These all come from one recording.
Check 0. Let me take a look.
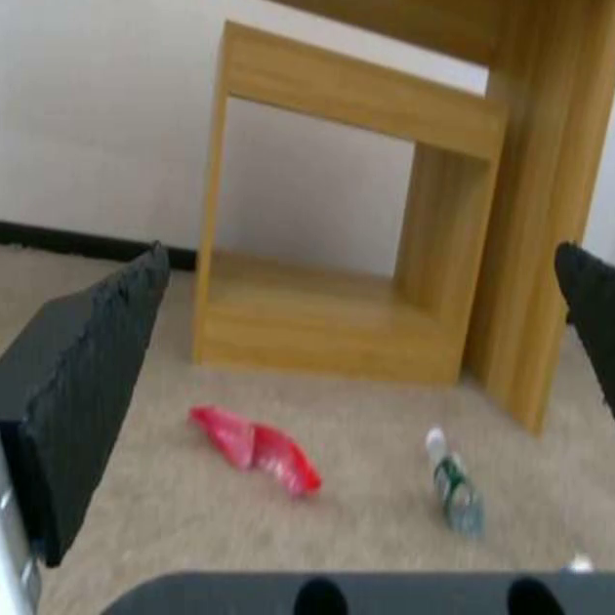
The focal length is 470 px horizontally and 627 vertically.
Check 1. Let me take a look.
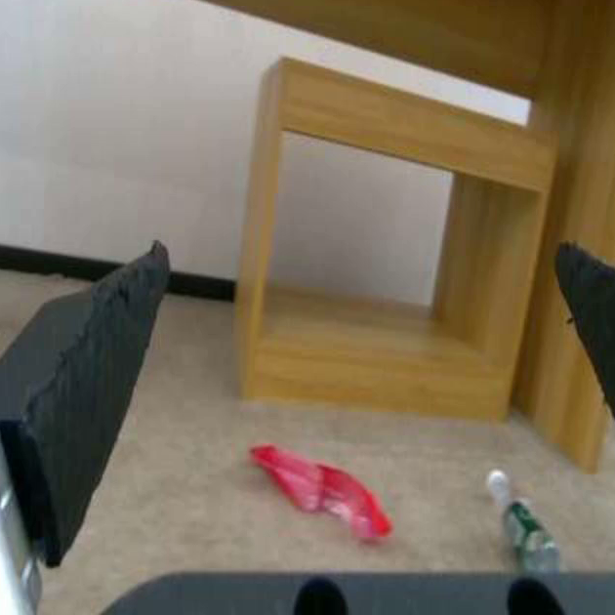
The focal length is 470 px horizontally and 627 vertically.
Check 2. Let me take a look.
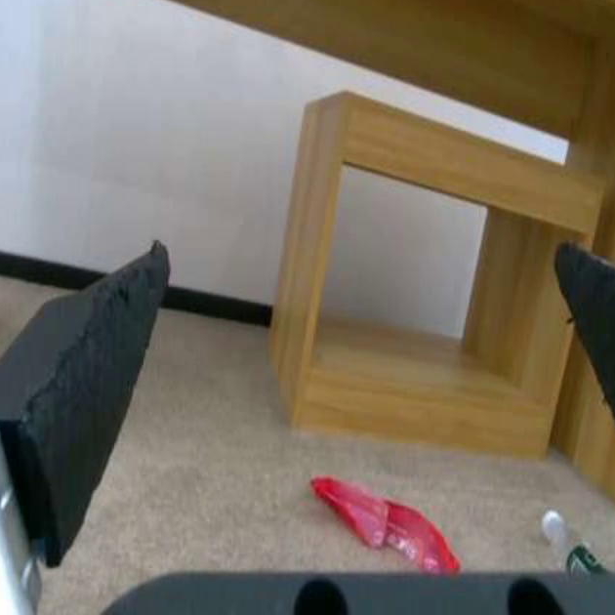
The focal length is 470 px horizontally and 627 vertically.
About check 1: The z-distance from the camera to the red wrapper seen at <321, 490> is 67 cm.
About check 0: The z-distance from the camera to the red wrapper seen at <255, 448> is 68 cm.
